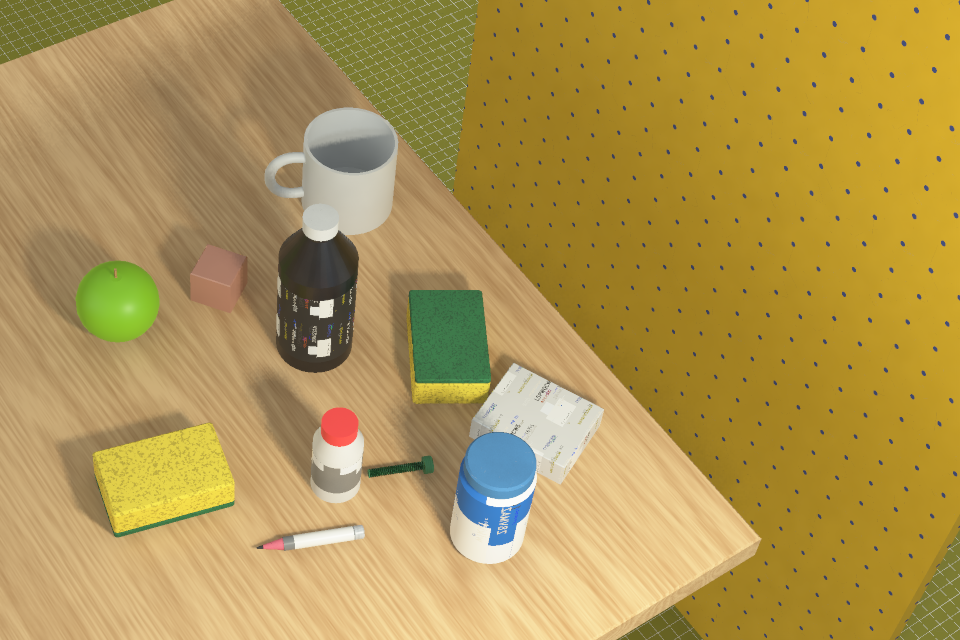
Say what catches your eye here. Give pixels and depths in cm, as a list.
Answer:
- box (540, 419): 158.6 cm
- cube (218, 278): 163.2 cm

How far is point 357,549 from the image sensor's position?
1.517 metres

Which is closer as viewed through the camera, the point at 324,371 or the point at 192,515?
the point at 192,515

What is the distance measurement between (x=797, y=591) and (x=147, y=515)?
38.18 inches

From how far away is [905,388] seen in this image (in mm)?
1861

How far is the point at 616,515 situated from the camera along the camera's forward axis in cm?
156.4

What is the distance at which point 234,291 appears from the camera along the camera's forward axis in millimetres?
1646

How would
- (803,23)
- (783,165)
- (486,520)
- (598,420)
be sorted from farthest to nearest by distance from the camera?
(783,165) → (803,23) → (598,420) → (486,520)

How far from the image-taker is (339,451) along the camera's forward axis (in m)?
1.492

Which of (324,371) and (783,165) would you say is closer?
(324,371)

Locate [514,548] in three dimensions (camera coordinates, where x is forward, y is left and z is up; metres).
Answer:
(1.512, -0.028, -0.188)

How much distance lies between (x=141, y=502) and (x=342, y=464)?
6.46 inches

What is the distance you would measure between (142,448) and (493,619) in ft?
1.051

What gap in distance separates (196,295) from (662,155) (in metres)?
0.627

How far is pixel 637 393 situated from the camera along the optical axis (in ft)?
7.602

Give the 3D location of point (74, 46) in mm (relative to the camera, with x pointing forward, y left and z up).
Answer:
(1850, 407, 275)

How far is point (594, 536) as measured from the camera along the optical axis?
154.9 cm

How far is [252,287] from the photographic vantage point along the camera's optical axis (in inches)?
66.10
